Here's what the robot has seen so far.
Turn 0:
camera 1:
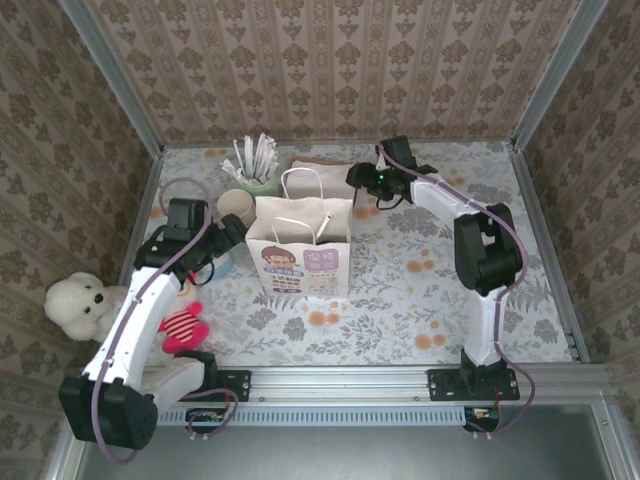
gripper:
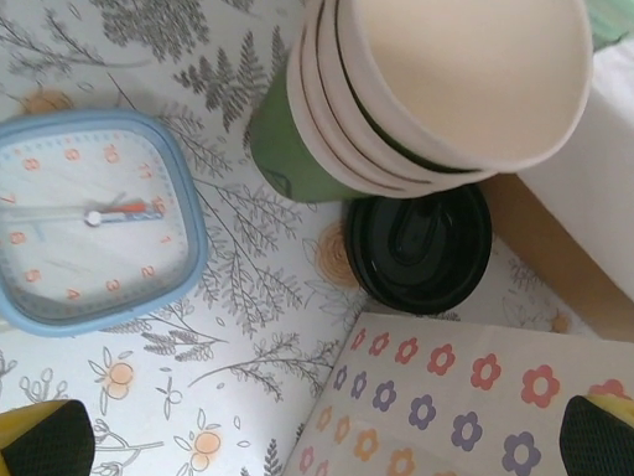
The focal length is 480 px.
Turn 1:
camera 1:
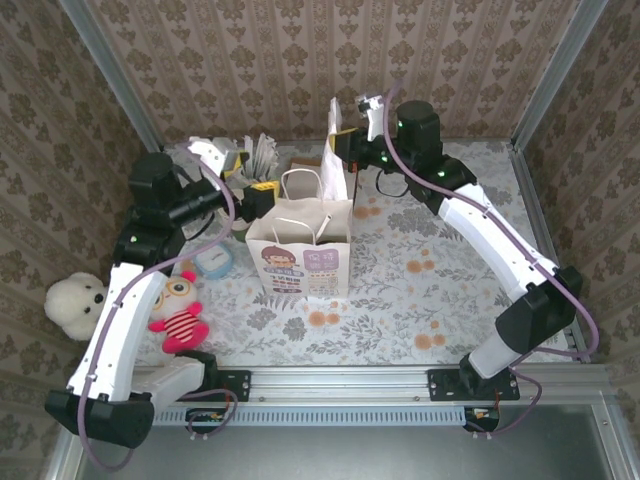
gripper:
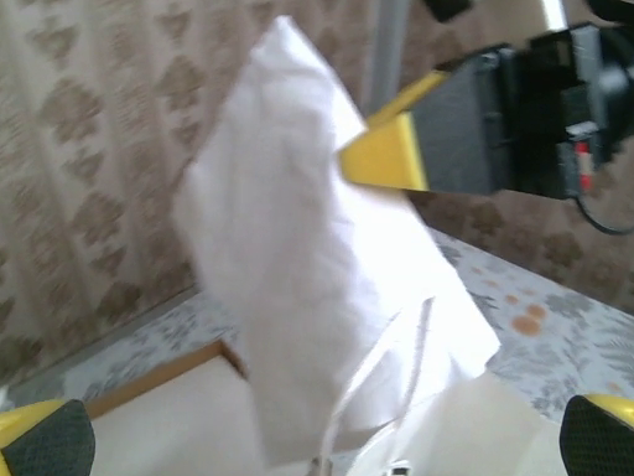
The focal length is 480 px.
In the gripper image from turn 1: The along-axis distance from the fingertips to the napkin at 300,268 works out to 5.6 in.
